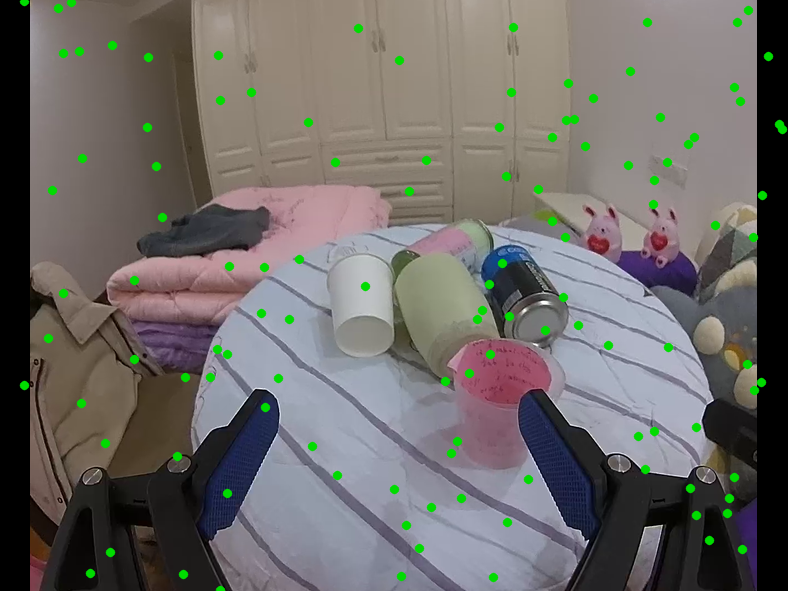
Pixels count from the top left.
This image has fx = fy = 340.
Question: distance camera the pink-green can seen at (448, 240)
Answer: Roughly 38.5 cm.

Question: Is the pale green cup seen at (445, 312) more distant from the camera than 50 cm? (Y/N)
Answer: N.

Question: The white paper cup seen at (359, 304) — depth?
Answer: Roughly 29.7 cm.

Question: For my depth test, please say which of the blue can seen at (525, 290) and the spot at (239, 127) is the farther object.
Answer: The spot at (239, 127).

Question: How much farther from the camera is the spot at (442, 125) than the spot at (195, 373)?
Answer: Roughly 86.4 cm.

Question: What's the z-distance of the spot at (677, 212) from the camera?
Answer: Roughly 101.9 cm.

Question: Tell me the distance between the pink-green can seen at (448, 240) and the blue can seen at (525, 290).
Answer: Roughly 12.6 cm.

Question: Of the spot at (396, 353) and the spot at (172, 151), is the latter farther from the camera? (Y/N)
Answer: Y.

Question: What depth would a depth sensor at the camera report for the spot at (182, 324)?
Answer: Roughly 94.9 cm.

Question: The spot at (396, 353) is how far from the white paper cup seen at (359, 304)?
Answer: Roughly 5.8 cm.

